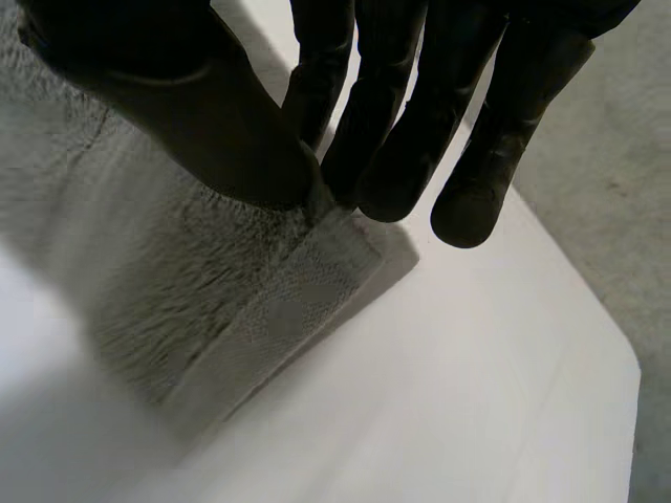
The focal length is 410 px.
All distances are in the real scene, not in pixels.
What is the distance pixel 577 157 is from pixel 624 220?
109 mm

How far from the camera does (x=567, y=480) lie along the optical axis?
35.1 centimetres

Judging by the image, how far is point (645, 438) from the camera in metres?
0.634

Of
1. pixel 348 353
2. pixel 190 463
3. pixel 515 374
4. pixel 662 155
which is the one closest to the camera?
pixel 190 463

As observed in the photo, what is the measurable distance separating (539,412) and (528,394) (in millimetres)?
18

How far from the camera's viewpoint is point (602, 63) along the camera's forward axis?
532 mm

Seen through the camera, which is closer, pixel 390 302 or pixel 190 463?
pixel 190 463

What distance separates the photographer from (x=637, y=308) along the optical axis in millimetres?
592

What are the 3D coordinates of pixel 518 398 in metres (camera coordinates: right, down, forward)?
(0.163, 0.131, 0.358)

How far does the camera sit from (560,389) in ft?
1.352

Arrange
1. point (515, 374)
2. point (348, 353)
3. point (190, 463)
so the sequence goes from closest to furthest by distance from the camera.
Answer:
point (190, 463)
point (348, 353)
point (515, 374)

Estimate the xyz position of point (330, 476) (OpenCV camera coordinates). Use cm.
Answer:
(-0.1, 12.7, 22.8)

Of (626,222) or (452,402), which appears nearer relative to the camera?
(452,402)

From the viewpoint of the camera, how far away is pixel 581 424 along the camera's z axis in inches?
16.04

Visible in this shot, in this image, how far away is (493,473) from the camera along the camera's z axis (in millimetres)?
298

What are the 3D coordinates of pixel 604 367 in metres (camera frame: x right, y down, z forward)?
(0.339, 0.149, 0.509)

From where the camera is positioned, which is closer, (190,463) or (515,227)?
(190,463)

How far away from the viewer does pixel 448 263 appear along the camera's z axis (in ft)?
1.338

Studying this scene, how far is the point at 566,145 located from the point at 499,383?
15.81 inches

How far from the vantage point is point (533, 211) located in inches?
25.13

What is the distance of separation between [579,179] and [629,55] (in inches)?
6.45

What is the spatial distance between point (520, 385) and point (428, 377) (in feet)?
0.400

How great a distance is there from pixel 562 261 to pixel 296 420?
523 millimetres
